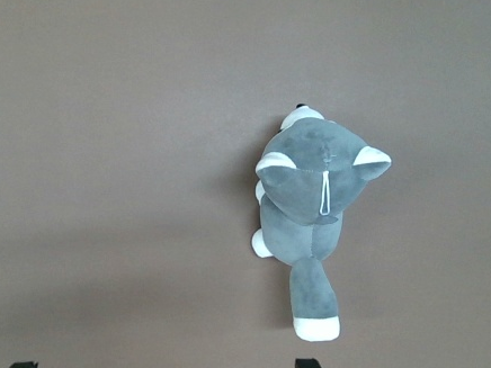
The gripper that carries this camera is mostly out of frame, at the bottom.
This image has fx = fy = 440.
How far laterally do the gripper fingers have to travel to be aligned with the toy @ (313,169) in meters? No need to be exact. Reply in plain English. Close to 0.13 m to the right.
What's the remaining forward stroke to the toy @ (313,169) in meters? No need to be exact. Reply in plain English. 0.29 m.
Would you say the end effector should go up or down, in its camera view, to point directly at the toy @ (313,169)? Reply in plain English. Move the hand up.
